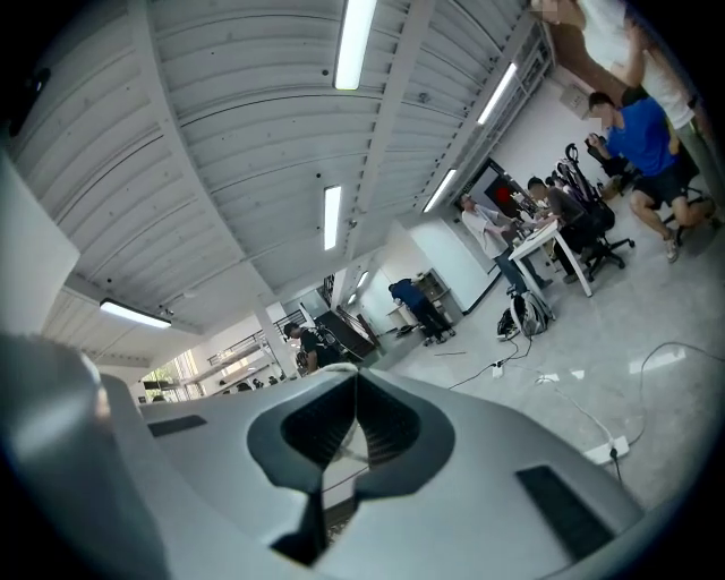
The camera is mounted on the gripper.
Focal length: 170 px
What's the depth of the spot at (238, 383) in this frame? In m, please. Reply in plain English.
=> The spot at (238, 383) has a depth from the camera of 2.86 meters.
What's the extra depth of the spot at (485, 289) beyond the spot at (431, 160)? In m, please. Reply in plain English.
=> The difference in camera distance, the spot at (485, 289) minus the spot at (431, 160), is 1.03 meters.
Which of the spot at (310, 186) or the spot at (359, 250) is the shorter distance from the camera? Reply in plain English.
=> Comparing the spot at (310, 186) with the spot at (359, 250), the nearer to the camera is the spot at (310, 186).
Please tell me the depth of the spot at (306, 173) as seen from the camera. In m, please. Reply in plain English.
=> Seen from the camera, the spot at (306, 173) lies at a depth of 1.79 meters.
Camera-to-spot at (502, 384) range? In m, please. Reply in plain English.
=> From the lens, the spot at (502, 384) is about 1.07 meters away.
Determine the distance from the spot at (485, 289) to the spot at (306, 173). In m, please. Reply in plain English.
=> distance from the spot at (485, 289) to the spot at (306, 173) is roughly 4.55 meters
